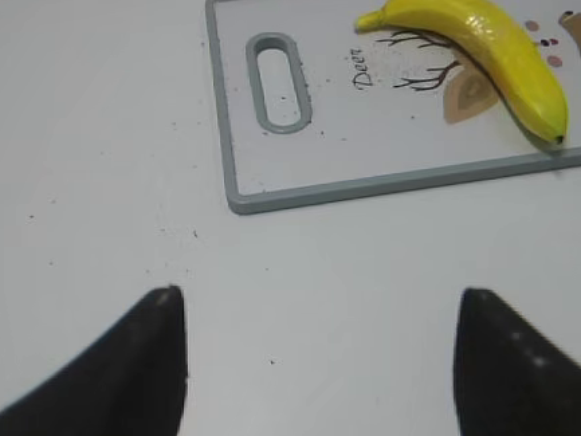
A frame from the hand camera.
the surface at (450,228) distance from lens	41 cm.
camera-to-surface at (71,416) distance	8 cm.
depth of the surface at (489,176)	43 cm.
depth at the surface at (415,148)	44 cm.
